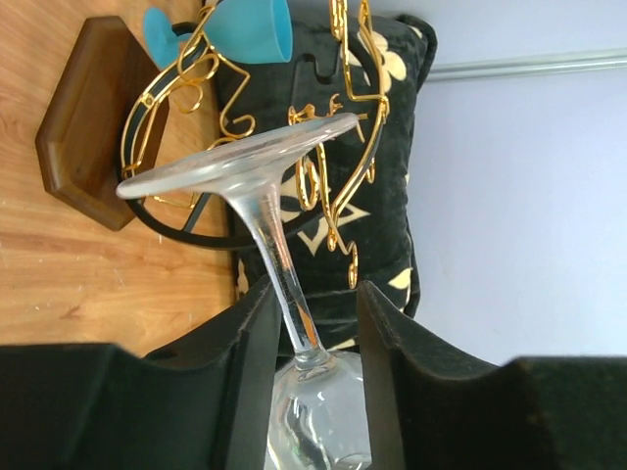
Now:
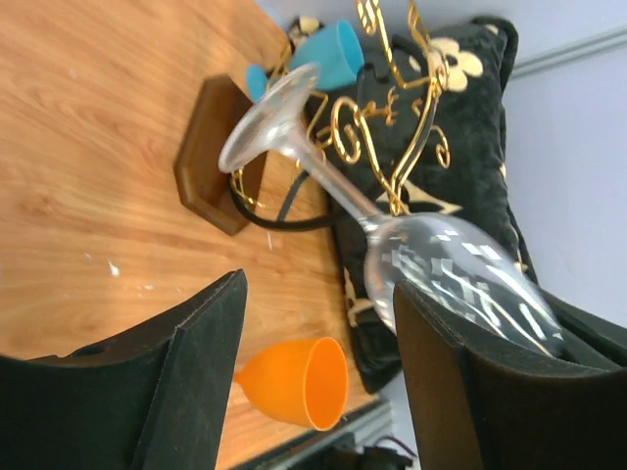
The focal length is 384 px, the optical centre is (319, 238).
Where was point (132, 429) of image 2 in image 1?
on the gripper
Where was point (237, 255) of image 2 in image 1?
[119, 253]
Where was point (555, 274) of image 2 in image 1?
[434, 276]
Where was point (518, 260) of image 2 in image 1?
[410, 266]
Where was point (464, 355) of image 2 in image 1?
on the gripper
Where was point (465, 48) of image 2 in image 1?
[393, 48]
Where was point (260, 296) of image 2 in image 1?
[144, 300]
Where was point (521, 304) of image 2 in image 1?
moved
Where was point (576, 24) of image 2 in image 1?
[483, 46]
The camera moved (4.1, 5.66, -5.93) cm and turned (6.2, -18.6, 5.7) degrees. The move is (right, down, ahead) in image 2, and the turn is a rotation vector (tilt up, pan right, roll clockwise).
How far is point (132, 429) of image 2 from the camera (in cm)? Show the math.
Same point in image 1: it moves with the camera, so can't triangulate
Estimated depth ≈ 6.4 cm
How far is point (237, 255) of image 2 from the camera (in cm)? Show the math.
Same point in image 1: (119, 253)
Lens distortion: small
With the camera's turn undone = (119, 253) rotated by (-6.2, 18.6, -5.7) degrees = (261, 304)
Shift in y = 304 - 255 = 49 px
Pixels from centre = 304 - 238 = 66 px
Depth = (focal length * move down - pixels from centre * move ahead) / shift = (384 * 5.66 - 66 * (-5.93)) / 49 = (2173.44 - (-391.38)) / 49 = 2564.82 / 49 = 52.3 cm
